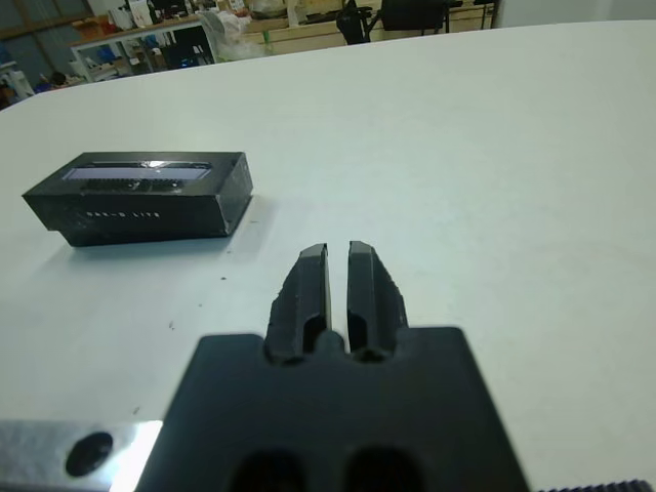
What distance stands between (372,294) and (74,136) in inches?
21.30

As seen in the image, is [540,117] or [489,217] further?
[540,117]

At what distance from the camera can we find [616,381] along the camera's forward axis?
0.368ft

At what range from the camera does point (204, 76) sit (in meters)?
0.57

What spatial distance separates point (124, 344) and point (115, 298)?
0.132ft

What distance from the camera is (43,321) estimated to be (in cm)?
17.8

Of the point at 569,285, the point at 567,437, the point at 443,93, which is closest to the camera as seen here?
the point at 567,437

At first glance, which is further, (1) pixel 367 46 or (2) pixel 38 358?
(1) pixel 367 46

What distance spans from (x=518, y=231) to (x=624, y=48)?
1.469ft

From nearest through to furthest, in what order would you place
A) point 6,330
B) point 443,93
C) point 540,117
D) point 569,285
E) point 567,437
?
point 567,437 < point 569,285 < point 6,330 < point 540,117 < point 443,93

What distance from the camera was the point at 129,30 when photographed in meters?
2.51

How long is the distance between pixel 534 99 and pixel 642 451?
320mm

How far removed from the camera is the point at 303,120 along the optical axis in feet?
1.13

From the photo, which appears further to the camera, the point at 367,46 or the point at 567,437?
the point at 367,46

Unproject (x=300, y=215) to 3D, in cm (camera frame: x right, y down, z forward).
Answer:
(-2.7, -3.4, 21.5)

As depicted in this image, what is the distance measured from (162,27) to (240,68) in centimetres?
267.9

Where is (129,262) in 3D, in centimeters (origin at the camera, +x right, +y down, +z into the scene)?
(-14.1, 0.0, 20.5)

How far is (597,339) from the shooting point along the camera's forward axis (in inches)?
4.91

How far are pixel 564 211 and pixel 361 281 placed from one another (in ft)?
0.53

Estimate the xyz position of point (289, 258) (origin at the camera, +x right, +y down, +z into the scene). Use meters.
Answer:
(-0.030, -0.003, 0.186)

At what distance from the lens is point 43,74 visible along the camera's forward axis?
314.6 cm

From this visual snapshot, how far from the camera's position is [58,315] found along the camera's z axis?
0.18 metres

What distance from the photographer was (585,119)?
10.21 inches
